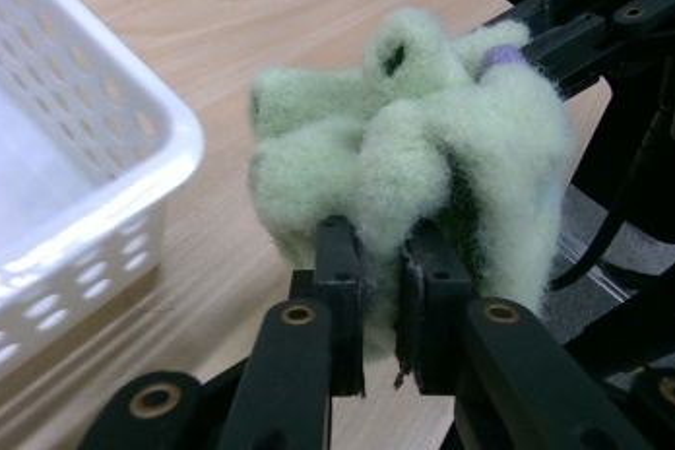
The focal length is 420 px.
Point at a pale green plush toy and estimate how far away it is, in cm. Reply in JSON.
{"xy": [417, 125], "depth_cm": 8.4}
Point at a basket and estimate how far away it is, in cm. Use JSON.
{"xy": [66, 136], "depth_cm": 16.2}
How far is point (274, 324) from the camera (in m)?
0.065
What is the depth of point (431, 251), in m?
0.081
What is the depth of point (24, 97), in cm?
17.1
